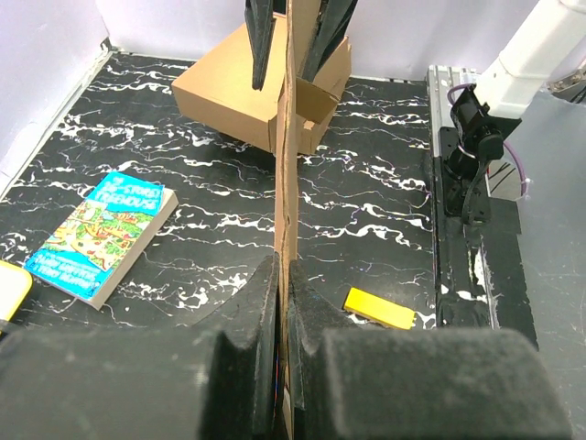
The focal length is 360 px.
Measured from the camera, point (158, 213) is twenty-one inches away.
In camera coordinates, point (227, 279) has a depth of twenty inches.
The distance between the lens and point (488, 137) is nineteen inches.
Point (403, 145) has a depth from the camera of twenty-six inches.
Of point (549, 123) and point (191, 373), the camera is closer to point (191, 373).
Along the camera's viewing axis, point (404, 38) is twenty-eight inches out.
